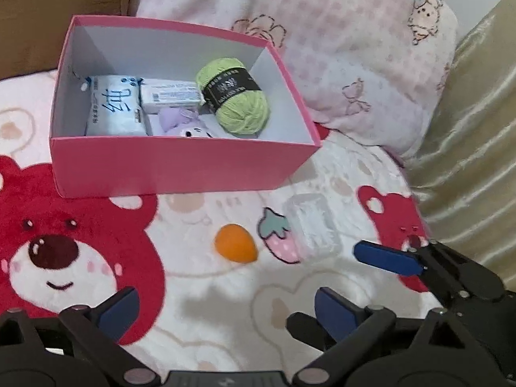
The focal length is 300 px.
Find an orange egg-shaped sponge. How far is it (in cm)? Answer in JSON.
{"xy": [235, 243], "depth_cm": 32.3}
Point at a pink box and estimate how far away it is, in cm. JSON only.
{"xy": [177, 167], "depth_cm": 29.4}
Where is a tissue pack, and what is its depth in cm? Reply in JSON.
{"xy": [115, 109], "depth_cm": 33.6}
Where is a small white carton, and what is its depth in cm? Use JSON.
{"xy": [171, 94], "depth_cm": 37.3}
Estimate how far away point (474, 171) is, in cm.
63.8
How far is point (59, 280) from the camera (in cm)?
25.7
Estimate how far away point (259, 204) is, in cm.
39.1
